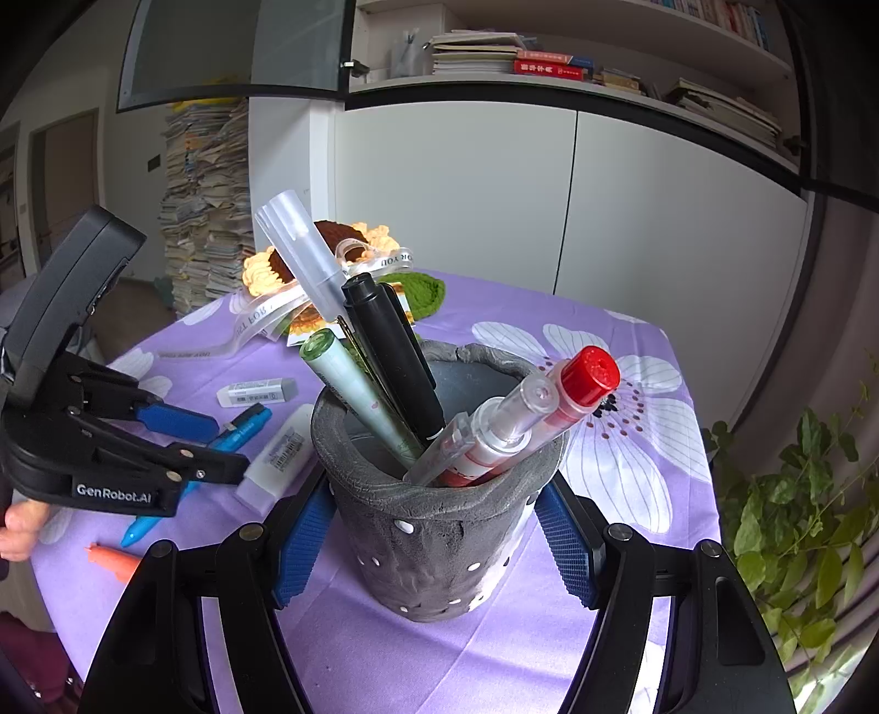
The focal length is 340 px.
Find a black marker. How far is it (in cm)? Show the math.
Location: (383, 330)
Edges: (372, 368), (418, 347)
Span in the image = sqrt((418 - 372)^2 + (368 - 347)^2) = 51 px
Physical span ≈ 1.2 cm
Depth = focal length * physical span / span in the image = 340 * 1.2 / 51 = 8.0 cm
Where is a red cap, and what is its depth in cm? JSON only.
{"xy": [590, 375], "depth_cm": 5.7}
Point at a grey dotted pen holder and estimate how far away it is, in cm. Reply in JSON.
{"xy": [432, 551], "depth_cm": 7.7}
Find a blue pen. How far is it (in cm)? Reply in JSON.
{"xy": [233, 440], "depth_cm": 18.4}
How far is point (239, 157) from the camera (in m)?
0.735
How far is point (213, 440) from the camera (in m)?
0.179
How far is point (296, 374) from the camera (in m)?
0.263
